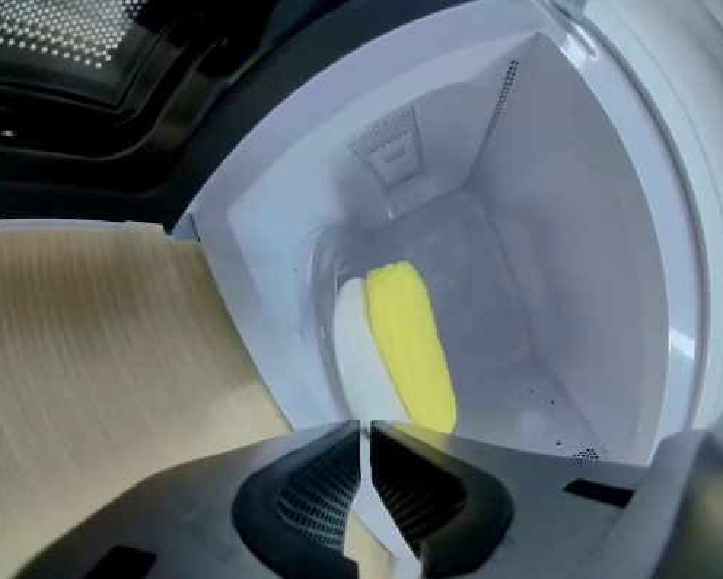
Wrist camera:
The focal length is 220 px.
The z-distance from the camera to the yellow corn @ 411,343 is 0.135 m.
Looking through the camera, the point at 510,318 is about 0.275 m away.
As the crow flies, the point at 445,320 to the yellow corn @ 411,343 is 0.185 m.
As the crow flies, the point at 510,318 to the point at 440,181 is 0.207 m.
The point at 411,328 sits 0.138 m from the camera.
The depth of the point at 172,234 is 0.102 m.
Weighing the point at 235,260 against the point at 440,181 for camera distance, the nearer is the point at 235,260.
